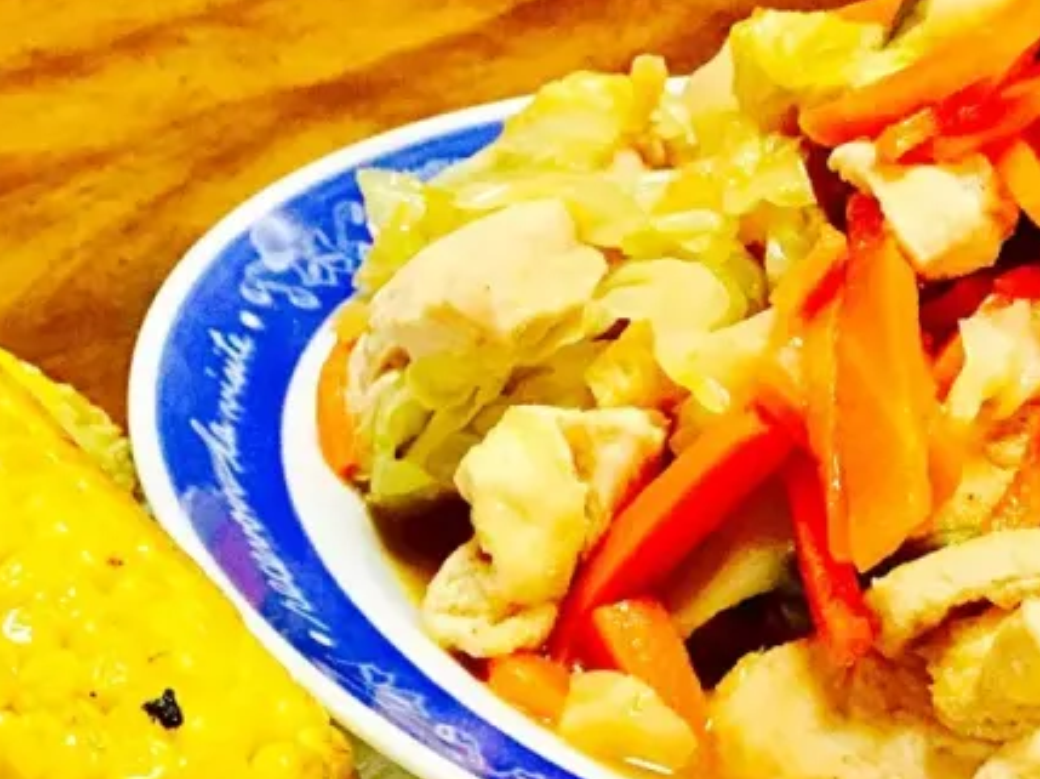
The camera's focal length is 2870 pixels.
1. Estimate depth: the carrot strip at pixel <881, 396>. Reply in plain English.
About 335 mm.
